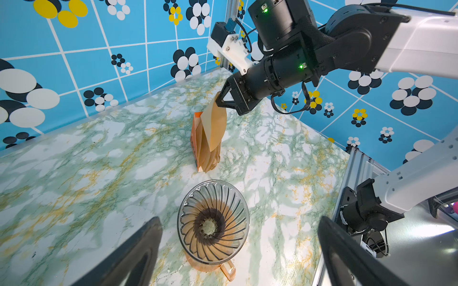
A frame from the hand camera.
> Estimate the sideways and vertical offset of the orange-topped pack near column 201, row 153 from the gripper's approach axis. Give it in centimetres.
Left: 9.9 centimetres, down: 16.3 centimetres
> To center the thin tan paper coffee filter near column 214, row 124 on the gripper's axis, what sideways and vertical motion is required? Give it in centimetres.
Left: 5.2 centimetres, down: 6.0 centimetres
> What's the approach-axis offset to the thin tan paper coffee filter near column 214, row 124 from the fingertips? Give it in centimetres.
27.5 centimetres
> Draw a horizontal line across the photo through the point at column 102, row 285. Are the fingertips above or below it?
Above
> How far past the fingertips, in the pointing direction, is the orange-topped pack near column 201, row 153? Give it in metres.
0.318 metres
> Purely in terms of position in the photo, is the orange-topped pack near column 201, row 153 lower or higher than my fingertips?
Higher
